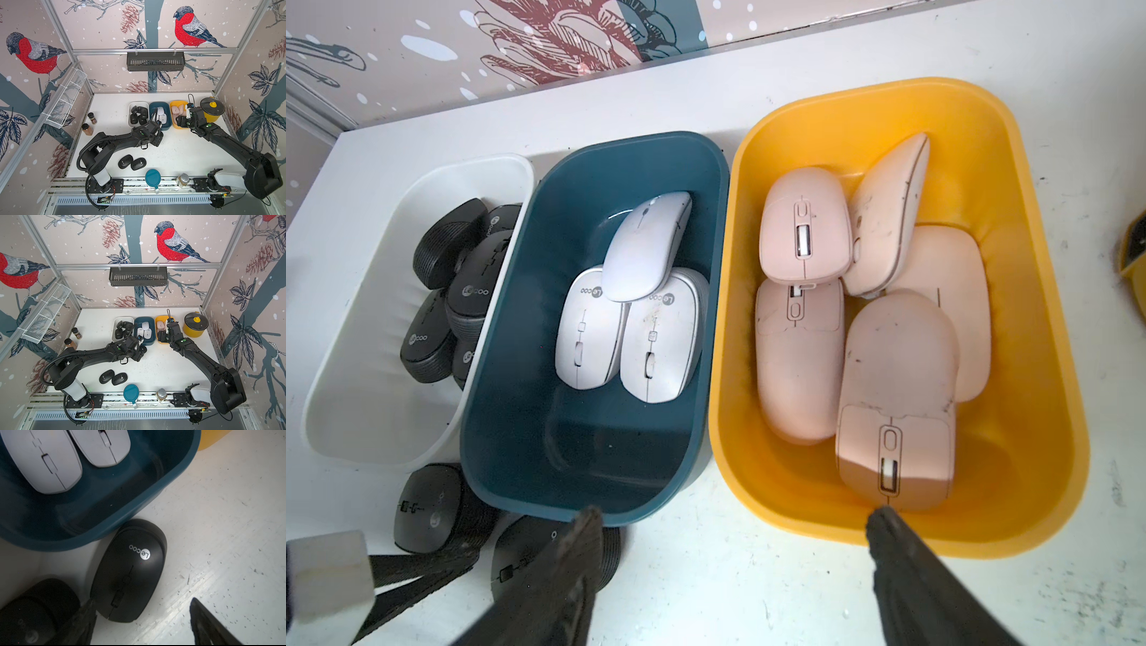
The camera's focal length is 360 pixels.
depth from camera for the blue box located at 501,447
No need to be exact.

0.24 meters.

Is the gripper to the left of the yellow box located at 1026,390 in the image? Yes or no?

Yes.

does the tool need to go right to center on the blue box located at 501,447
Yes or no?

No.

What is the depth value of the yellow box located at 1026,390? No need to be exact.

0.18 meters.

